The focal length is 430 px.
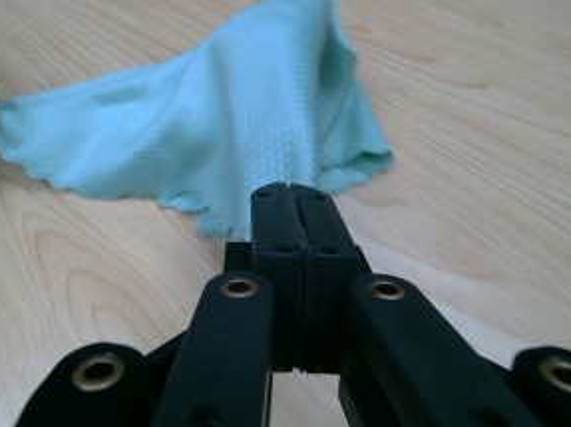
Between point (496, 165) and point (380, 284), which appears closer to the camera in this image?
point (380, 284)

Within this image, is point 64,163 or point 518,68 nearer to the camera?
point 64,163

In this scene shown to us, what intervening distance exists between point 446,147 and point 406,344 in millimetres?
176

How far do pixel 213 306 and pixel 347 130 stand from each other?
0.16m

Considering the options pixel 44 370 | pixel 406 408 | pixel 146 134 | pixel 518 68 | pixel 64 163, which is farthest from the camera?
pixel 518 68

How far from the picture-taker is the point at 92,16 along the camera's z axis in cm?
29.5

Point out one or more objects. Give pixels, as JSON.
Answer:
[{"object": "cloth", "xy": [229, 108]}]

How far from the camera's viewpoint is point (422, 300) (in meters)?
0.07

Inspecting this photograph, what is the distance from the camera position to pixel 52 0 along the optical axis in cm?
30.8

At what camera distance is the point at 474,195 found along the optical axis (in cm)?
20.3

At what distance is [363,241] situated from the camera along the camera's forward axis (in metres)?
0.19

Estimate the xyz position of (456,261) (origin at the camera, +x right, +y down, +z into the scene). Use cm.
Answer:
(7.0, 2.0, 18.3)

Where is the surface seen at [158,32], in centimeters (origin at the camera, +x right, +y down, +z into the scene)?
(-8.6, -12.2, 28.2)

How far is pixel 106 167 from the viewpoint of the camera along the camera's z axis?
0.642ft

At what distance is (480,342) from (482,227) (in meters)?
0.05

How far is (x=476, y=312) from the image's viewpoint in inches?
6.73

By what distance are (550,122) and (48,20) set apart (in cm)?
32.4

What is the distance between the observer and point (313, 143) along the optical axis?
16.2 centimetres
